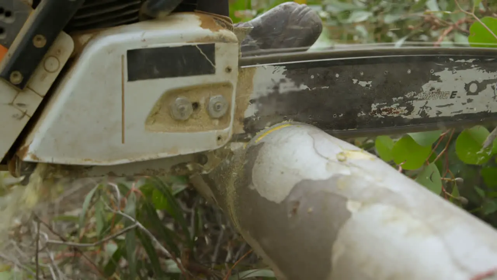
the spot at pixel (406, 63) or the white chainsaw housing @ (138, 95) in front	the white chainsaw housing @ (138, 95)
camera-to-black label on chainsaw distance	56.3cm
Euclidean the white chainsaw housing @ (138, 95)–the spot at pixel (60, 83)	6.7cm
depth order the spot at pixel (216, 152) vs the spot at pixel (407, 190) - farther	the spot at pixel (216, 152)
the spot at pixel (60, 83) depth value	55.6cm
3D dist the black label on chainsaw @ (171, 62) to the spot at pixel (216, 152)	10.4cm
